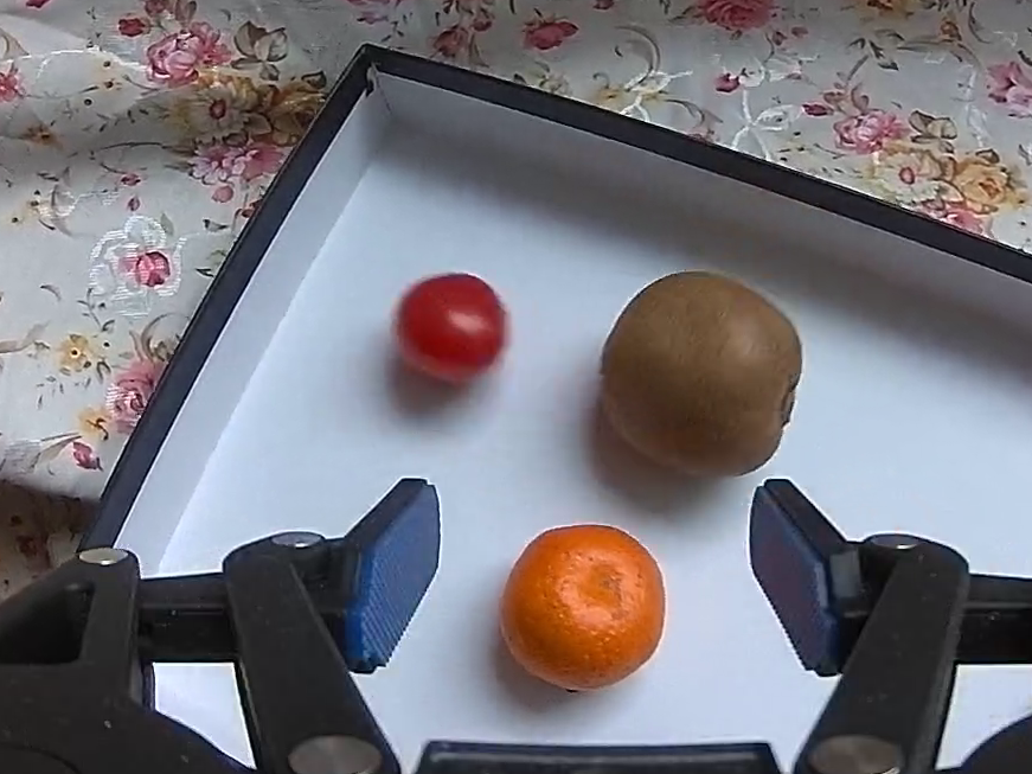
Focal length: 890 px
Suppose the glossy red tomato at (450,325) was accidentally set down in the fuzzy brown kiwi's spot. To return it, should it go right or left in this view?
left

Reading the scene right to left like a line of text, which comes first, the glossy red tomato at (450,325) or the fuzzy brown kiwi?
the fuzzy brown kiwi

